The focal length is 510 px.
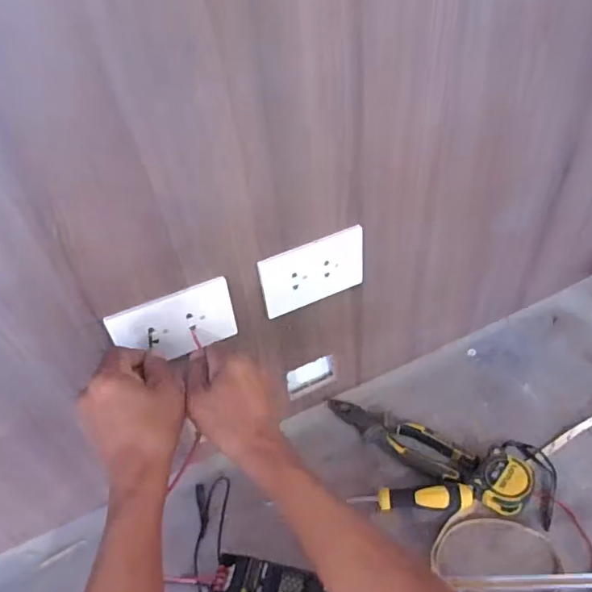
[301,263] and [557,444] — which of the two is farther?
[557,444]

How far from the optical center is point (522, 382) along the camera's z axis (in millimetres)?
720

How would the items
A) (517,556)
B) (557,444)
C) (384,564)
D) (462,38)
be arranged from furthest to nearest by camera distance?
(557,444), (517,556), (462,38), (384,564)

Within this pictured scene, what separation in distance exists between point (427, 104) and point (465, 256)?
23.2cm

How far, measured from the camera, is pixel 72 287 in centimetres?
44.5

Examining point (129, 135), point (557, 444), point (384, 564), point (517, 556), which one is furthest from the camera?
point (557, 444)

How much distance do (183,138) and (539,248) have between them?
0.55m

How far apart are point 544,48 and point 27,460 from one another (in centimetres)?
68.1

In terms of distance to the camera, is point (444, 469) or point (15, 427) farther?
point (444, 469)

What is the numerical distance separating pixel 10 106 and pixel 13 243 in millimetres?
103

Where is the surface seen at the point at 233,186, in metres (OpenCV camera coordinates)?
(-0.055, -0.095, 0.461)

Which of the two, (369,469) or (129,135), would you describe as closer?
(129,135)

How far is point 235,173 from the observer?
1.491ft

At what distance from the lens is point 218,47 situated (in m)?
0.39

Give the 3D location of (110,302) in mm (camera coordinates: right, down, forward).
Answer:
(-168, 7, 467)

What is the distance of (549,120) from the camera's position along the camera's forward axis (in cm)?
57.7

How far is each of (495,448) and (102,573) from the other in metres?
0.46

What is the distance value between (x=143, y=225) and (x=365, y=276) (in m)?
0.27

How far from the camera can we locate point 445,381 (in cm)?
73.3

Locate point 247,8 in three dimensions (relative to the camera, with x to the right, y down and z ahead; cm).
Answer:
(-3.4, -20.4, 38.4)

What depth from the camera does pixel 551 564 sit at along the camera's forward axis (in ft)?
1.76

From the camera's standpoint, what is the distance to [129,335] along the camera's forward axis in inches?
19.32

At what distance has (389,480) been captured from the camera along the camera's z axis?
623 millimetres
